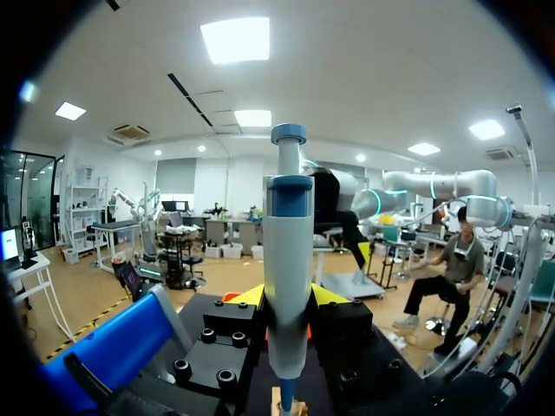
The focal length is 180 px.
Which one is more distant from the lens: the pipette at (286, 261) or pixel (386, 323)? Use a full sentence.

Between the pipette at (286, 261) and pixel (386, 323), the one lying at greater depth is pixel (386, 323).

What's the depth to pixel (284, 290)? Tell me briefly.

The scene depth at pixel (284, 290) is 0.08 m.

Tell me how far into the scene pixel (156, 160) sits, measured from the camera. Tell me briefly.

The z-distance from the camera to pixel (156, 160) is 4.93 m.

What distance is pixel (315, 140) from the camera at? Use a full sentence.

From the viewpoint of this photo, pixel (315, 140) is 3.70 m away.

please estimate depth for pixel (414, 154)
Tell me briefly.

By my estimate, pixel (414, 154) is 3.78 m from the camera.

